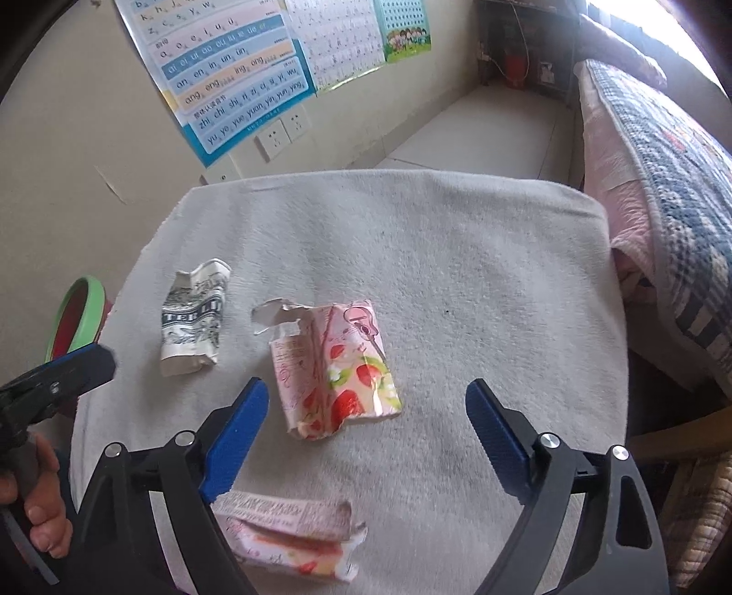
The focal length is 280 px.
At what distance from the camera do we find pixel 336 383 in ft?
0.43

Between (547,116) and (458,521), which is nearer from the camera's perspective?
(458,521)

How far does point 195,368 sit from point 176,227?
0.23 m

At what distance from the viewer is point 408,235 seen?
21.8 cm

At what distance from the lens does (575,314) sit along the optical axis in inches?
6.24

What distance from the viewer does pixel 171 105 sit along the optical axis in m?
0.36

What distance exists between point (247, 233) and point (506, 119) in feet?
5.00

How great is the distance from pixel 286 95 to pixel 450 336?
2.501 feet

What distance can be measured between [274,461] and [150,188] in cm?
60.6

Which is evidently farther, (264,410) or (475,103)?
(475,103)

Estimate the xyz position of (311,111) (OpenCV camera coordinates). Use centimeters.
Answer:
(-15.8, -57.8, 66.8)

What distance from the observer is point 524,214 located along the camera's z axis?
0.20m

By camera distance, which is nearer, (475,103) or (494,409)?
(494,409)

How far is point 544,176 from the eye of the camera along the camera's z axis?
33.64 inches

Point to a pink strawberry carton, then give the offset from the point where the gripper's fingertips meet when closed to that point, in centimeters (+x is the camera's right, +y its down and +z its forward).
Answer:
(336, 366), offset (-1.5, -0.8, 0.8)

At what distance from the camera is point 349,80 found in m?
0.70

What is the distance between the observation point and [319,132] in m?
0.73

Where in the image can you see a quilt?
(664, 183)

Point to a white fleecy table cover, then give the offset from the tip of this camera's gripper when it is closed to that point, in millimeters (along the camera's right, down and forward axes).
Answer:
(458, 256), offset (68, -75, 70)

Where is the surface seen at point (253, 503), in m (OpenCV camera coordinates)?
(-0.062, 0.108, 0.120)
